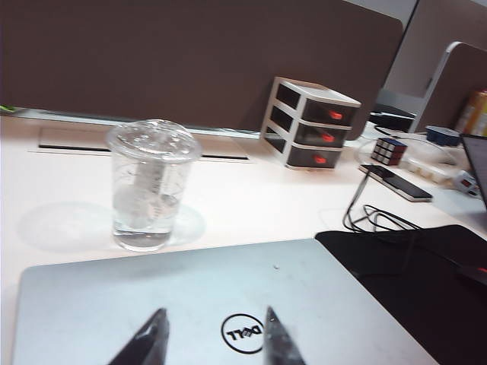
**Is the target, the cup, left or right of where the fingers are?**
Should be left.

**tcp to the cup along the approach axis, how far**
Around 22.7 centimeters to go.

